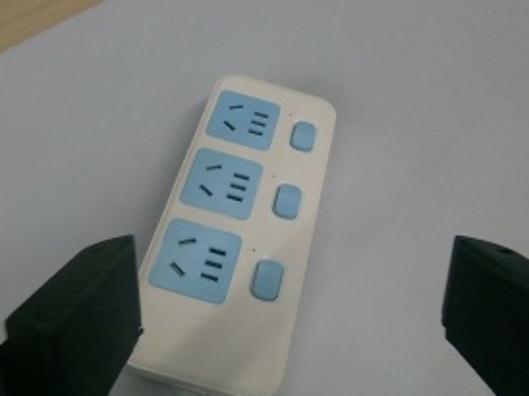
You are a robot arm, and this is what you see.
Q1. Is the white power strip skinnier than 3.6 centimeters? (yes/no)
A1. No

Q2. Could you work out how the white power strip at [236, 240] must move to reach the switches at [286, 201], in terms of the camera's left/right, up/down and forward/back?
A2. 2.4 centimeters to the right; 1.9 centimeters up; 1.1 centimeters forward

